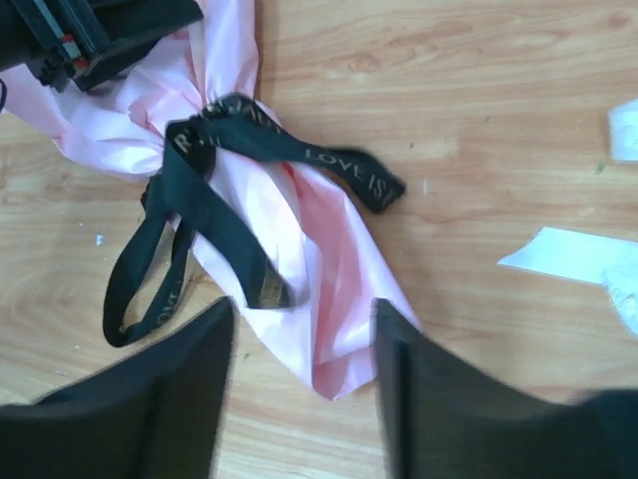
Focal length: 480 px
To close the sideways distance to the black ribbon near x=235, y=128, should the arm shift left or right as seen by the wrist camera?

Left.

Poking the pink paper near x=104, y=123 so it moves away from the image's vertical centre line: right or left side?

Right.

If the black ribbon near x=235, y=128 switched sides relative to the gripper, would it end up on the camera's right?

Yes.

